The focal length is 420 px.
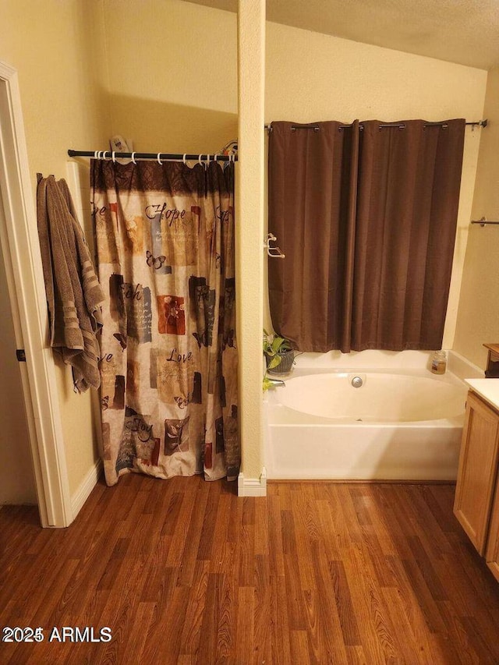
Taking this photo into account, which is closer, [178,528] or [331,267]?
[178,528]

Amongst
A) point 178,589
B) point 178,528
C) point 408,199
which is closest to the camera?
point 178,589

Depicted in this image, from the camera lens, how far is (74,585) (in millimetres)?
1758

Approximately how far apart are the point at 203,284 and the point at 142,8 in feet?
5.87

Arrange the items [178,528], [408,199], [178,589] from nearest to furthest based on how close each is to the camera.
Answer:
[178,589], [178,528], [408,199]

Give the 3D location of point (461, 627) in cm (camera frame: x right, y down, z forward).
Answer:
(80, 112, 158)

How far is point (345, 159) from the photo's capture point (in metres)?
2.69

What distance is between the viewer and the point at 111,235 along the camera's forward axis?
221cm

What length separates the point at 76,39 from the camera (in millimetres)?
2146

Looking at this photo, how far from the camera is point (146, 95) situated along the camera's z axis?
105 inches

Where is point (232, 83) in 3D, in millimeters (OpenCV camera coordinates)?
(-107, -1585, 2646)

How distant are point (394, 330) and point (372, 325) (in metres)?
0.16

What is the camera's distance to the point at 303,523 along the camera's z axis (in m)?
2.10

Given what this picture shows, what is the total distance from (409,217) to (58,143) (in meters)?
2.09

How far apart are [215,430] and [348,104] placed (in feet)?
7.30

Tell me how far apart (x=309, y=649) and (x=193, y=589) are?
0.51 meters

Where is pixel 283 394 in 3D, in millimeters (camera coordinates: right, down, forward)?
(226, 410, 2773)

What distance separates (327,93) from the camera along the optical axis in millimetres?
2680

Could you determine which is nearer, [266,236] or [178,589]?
[178,589]

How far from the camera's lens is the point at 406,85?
2660 millimetres

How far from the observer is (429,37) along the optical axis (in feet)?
7.66

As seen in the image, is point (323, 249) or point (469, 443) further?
point (323, 249)

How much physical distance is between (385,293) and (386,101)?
48.6 inches
